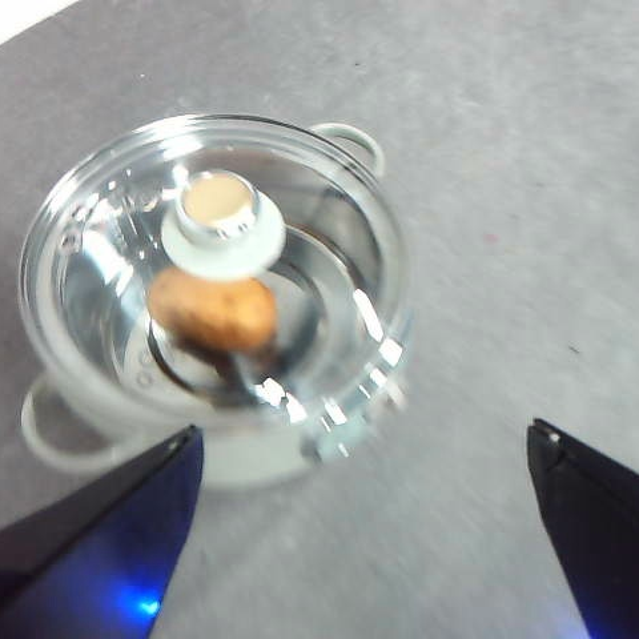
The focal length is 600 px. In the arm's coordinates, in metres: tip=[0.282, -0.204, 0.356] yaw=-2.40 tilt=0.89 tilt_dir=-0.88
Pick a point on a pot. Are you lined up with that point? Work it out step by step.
Pot: pixel (216, 300)
Spot straight below the gripper: (339, 606)
Error right in the image ≈ -0.088 m
Error up in the image ≈ 0.174 m
Image right, in the arm's axes = (cos(yaw), sin(yaw)) = (cos(-2.40), sin(-2.40)) = (-0.737, -0.675)
Image up, in the arm's axes = (-sin(yaw), cos(yaw)) = (0.675, -0.737)
Move = error right × image right + error up × image up = -0.088 × (-0.737, -0.675) + 0.174 × (0.675, -0.737) = (0.182, -0.069) m
New position = tip + move = (0.282, -0.204) + (0.182, -0.069) = (0.464, -0.273) m
Distance to move = √(0.182² + (-0.069)²) = 0.195 m
Lined up (within 0.02 m)? 0.195 ≥ 0.02, so no
